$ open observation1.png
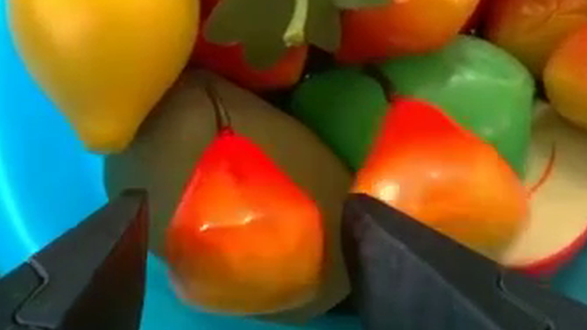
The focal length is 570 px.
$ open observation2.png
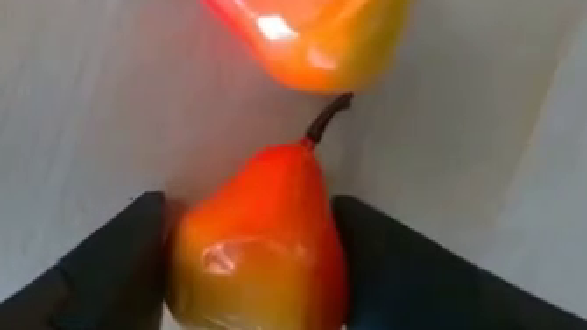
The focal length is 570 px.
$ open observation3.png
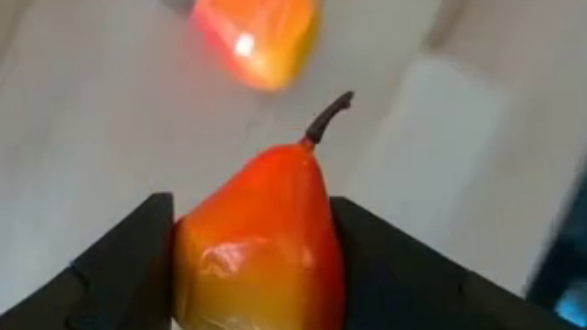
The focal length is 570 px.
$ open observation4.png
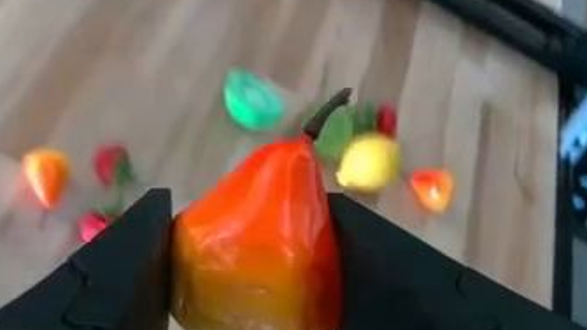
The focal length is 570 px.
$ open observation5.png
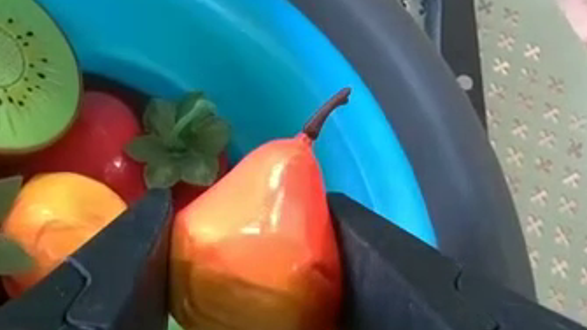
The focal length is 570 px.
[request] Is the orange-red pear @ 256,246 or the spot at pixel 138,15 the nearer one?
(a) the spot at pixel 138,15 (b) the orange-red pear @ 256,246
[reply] b
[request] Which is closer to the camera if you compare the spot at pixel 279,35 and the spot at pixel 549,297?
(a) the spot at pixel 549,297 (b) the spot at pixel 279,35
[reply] b
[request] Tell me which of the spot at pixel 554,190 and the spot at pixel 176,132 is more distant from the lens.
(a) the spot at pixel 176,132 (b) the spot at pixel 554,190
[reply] b
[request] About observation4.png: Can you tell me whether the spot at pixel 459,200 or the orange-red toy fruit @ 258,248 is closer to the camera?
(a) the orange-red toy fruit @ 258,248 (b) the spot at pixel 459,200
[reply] a
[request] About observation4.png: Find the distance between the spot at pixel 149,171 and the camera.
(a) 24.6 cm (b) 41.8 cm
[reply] b
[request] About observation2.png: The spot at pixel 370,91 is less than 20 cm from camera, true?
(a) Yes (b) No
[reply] a
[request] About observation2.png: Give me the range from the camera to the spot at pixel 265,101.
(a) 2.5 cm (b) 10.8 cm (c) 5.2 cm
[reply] b
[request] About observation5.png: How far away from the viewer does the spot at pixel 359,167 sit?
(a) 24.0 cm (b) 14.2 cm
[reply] b
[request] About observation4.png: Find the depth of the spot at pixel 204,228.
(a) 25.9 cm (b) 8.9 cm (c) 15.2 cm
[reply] b
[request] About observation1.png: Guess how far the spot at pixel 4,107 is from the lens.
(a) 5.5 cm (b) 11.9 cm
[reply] b
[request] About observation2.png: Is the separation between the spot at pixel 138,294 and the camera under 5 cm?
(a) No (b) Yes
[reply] a
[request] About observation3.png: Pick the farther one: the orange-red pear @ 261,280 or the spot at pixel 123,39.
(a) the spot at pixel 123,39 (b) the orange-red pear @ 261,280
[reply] a
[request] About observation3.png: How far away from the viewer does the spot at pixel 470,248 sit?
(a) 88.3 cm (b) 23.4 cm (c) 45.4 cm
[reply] b
